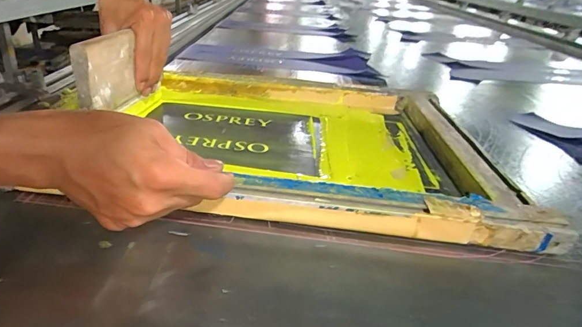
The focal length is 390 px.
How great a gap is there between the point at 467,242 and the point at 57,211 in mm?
368

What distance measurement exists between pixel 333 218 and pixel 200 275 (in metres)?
0.126

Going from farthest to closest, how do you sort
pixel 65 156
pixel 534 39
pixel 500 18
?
pixel 500 18
pixel 534 39
pixel 65 156

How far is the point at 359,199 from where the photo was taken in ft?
1.177

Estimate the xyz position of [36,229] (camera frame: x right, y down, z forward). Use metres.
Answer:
(-0.224, 0.057, 0.308)

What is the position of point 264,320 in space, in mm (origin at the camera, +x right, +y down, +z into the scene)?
(-19, 106, 256)

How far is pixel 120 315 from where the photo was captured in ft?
0.803

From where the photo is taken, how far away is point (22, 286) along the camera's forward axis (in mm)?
247

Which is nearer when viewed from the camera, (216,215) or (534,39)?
(216,215)

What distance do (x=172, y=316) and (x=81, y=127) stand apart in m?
0.146

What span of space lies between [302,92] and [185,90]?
197 mm

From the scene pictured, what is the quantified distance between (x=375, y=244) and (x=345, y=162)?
0.492ft

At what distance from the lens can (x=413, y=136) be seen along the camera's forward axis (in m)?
0.578

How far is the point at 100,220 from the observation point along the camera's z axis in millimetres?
280

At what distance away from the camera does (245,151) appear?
48.3cm

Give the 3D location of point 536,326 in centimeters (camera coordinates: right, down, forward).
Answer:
(16.6, 11.3, 29.2)

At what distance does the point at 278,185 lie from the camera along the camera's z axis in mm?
362

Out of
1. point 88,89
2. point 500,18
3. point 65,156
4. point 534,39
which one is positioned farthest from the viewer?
point 500,18

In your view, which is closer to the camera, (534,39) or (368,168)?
(368,168)

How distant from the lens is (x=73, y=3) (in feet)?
5.569

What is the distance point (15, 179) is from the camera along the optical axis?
25.4 cm

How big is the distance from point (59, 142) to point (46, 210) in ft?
0.389

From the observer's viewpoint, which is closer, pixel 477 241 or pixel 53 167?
pixel 53 167
